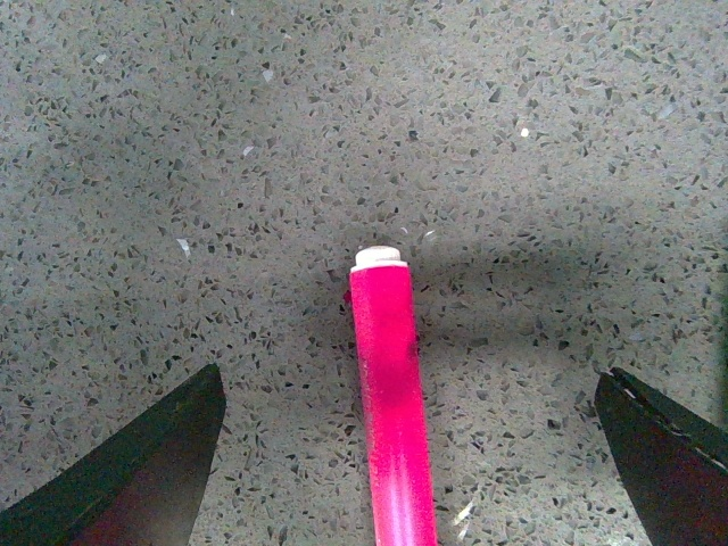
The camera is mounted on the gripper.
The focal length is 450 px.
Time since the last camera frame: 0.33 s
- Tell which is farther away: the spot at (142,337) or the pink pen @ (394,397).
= spot at (142,337)
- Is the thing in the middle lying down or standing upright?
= Lying down
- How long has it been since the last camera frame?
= 0.33 s
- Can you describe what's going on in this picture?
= A bright pink, pen-like stick with a white end rests on a grey speckled surface. Two dark gripper fingers reach in from the lower left and lower right, one on each side of it. A sliver of something dark green shows at the right edge.
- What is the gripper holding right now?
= Nothing
